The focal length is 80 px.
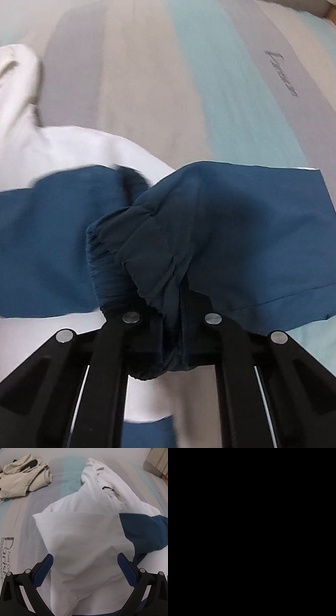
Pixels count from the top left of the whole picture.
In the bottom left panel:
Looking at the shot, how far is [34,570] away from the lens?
6.6cm

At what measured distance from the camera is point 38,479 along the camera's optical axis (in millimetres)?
257

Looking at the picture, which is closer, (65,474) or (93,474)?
(93,474)

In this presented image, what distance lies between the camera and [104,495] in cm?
25.2

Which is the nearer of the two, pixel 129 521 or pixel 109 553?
pixel 109 553

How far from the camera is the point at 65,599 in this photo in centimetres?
12.0

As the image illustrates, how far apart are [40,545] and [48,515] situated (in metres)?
0.09

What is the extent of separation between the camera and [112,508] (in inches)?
9.41

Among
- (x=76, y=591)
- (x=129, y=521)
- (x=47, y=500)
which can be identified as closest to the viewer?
(x=76, y=591)

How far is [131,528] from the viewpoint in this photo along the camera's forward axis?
0.19 meters

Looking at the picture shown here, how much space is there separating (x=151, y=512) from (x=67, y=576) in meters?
0.38

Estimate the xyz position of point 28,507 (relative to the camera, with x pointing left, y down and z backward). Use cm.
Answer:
(21.9, -9.8, -24.5)

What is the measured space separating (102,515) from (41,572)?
0.19 m

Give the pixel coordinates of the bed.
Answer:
(21,520)

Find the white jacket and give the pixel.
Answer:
(85, 538)

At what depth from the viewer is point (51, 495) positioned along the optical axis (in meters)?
0.27

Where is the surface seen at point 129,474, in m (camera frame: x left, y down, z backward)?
(-0.321, -0.411, -0.381)

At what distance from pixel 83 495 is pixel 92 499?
3.2cm

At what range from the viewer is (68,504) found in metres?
0.22
